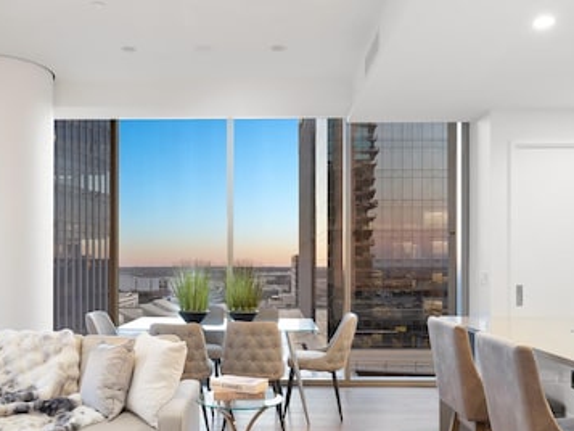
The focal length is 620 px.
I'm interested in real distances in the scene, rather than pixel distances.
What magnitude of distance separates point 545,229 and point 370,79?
6.71 ft

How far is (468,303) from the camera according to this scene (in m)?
5.88

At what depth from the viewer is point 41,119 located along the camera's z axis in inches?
208

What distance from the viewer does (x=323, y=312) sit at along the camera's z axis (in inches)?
249

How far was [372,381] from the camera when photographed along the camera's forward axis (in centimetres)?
610

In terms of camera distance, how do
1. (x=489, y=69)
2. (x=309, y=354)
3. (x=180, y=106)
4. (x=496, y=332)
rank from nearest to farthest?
(x=496, y=332) < (x=489, y=69) < (x=309, y=354) < (x=180, y=106)

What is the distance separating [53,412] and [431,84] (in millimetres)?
3292

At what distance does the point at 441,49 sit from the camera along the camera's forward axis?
149 inches

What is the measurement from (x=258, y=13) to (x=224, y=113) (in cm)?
184

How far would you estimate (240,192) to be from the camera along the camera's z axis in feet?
20.7

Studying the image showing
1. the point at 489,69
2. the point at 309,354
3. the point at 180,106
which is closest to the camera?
the point at 489,69

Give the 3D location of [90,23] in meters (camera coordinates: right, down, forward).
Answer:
(-1.37, -1.34, 4.35)

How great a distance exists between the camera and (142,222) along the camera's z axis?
644 centimetres

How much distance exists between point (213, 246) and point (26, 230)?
1.90 meters

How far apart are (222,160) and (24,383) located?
140 inches

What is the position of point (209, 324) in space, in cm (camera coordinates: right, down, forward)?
(-68, 96, 536)

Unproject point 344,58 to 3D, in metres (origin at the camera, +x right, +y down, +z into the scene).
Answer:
(0.47, -1.28, 5.19)

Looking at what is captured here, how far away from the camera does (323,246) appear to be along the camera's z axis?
6329mm

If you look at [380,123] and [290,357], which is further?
[380,123]

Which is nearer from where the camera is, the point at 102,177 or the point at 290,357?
the point at 290,357

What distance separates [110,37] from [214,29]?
32.1 inches

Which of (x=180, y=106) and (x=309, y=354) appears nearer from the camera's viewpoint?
(x=309, y=354)

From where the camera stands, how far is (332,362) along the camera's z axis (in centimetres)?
483
